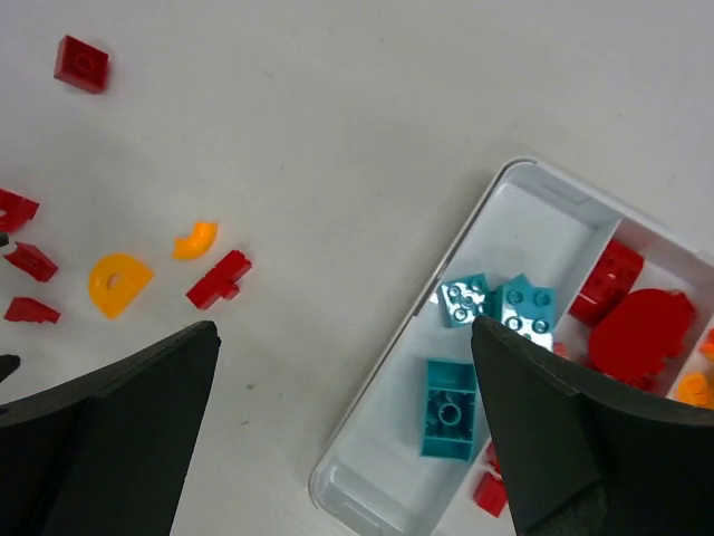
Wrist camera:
Input: Check whether the distance from the camera to point (407, 159) is below 80 cm.
Output: Yep
Input: Relative to point (52, 500), how far back does point (370, 335) sit?
Output: About 26.0 cm
Input: Point (559, 49) — depth?
Output: About 34.3 cm
Input: Find the difference in distance from the camera, point (308, 47) versus point (692, 418).
Output: About 30.0 cm
Input: Find the distance between point (52, 500) and point (370, 335).
Output: About 26.7 cm
Input: What's the depth of point (181, 120) in this frame?
Output: About 36.6 cm
